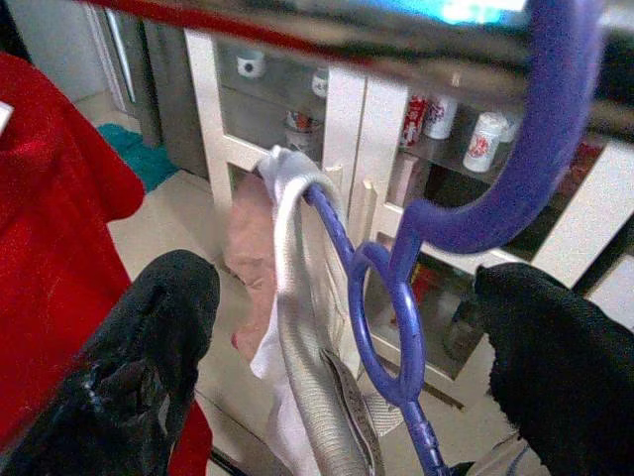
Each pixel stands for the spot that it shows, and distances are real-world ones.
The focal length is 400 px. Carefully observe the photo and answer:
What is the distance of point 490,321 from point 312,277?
0.131 metres

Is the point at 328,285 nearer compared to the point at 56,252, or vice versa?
the point at 328,285

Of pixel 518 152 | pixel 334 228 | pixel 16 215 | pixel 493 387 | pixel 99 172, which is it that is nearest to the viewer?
pixel 518 152

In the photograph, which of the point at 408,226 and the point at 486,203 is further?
the point at 408,226

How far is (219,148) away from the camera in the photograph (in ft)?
2.806

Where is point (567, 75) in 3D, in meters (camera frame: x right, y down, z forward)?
(0.036, -0.023, 0.058)

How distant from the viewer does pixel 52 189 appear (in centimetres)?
32.5

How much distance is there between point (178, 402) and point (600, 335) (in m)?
0.075

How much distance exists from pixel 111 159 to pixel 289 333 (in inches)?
14.45

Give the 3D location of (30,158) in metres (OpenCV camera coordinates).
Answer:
(-0.209, -0.055, 0.291)

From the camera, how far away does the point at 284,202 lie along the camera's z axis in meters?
0.194

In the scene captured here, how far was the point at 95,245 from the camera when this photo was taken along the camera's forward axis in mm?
371

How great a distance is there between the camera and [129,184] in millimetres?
472

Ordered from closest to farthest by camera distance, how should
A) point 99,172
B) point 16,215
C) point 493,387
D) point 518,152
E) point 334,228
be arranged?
point 518,152, point 493,387, point 334,228, point 16,215, point 99,172

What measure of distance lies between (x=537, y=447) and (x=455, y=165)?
611mm

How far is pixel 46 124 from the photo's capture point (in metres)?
0.326

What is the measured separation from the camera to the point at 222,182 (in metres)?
0.906

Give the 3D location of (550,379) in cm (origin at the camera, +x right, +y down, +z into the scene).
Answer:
(4.2, 2.7, 7.3)

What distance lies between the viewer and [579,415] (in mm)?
66

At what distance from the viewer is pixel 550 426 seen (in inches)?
2.86

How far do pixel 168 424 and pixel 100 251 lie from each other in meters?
0.353

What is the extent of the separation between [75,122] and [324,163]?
0.417m

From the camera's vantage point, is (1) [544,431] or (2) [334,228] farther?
(2) [334,228]
